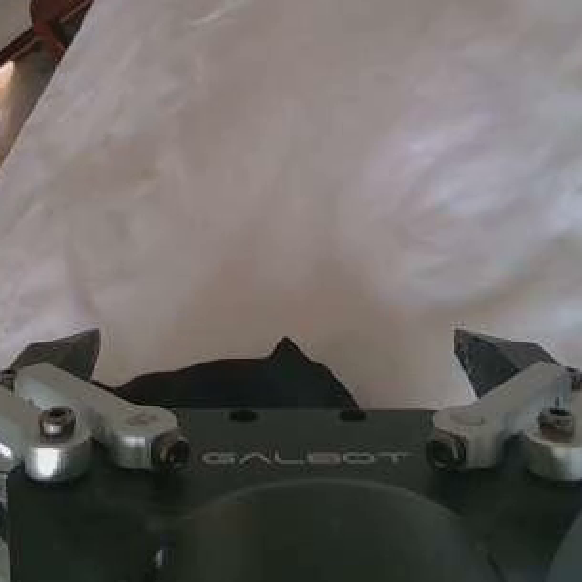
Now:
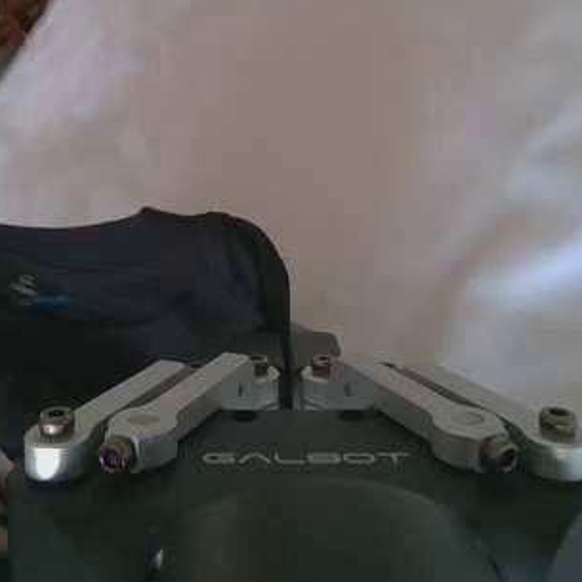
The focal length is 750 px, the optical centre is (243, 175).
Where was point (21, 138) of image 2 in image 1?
[62, 156]
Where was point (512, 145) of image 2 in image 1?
[550, 169]
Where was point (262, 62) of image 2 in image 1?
[296, 80]
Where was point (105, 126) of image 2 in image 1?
[144, 145]
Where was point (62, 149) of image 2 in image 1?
[102, 168]
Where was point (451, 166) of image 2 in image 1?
[489, 190]
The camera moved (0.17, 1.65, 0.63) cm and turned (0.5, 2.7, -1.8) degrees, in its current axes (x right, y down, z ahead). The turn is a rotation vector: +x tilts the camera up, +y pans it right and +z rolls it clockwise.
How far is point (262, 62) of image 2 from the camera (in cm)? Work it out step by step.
Same point in image 1: (296, 80)
Lens distortion: small
Corrected for the turn = (296, 80) rotated by (-0.5, -2.7, 1.8) degrees = (263, 88)
Shift in y = 88 - 62 = 26 px
Pixels from centre = 88 - 175 = -87 px
Depth = (focal length · move down - pixels from centre · move ahead) / shift = (750 · 1.65 - (-87) · 0.63) / 26 = (1237.5 - (-54.81)) / 26 = 1292.31 / 26 = 49.7 cm
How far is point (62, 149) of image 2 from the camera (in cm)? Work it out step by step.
Same point in image 1: (102, 168)
Lens distortion: small
Corrected for the turn = (102, 168) rotated by (-0.5, -2.7, 1.8) degrees = (65, 169)
Shift in y = 169 - 149 = 20 px
Pixels from centre = 169 - 175 = -6 px
Depth = (focal length · move down - pixels from centre · move ahead) / shift = (750 · 1.65 - (-6) · 0.63) / 20 = (1237.5 - (-3.78)) / 20 = 1241.28 / 20 = 62.1 cm
